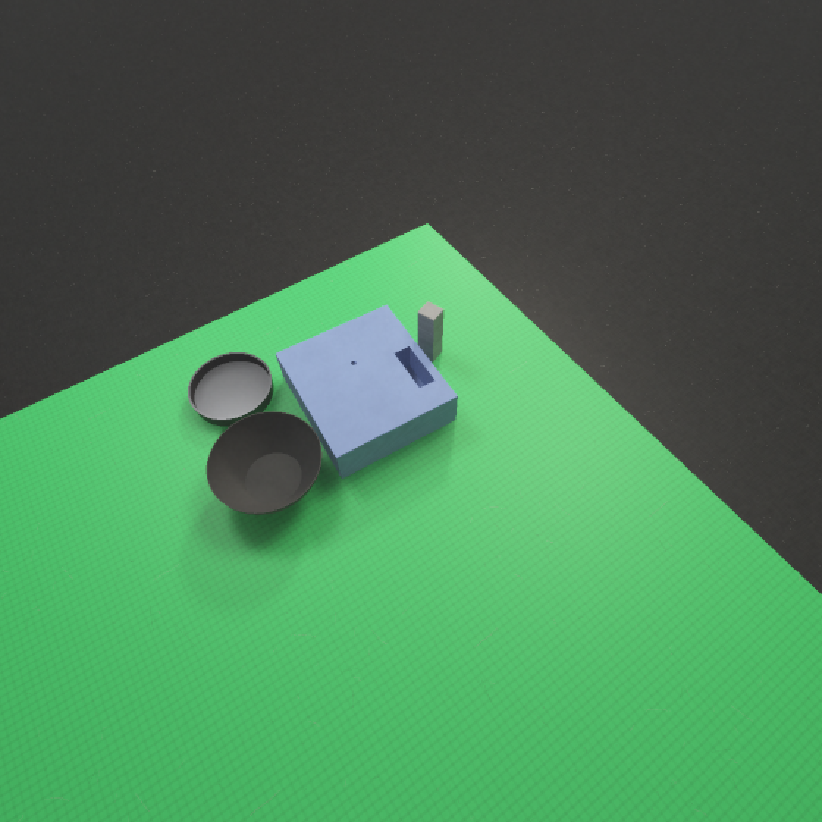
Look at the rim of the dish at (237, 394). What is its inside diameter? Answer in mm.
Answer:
117
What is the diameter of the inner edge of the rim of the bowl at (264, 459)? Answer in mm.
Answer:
146
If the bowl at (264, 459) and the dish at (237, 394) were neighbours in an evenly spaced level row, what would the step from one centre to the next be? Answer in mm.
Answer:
166
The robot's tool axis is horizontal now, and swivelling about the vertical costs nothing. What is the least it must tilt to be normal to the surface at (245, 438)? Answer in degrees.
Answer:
34
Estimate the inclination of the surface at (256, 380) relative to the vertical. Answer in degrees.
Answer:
90
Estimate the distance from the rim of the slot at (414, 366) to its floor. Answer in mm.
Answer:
46
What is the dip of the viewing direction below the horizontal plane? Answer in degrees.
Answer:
57
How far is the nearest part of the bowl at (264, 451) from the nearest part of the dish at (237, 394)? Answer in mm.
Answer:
39
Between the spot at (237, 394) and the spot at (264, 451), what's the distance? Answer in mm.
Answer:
115
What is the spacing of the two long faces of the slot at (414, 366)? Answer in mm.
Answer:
25
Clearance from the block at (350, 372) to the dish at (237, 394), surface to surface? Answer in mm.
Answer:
16
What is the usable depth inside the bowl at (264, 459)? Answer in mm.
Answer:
52
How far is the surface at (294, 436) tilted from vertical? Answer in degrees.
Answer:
37
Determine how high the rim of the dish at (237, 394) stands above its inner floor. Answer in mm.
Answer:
17
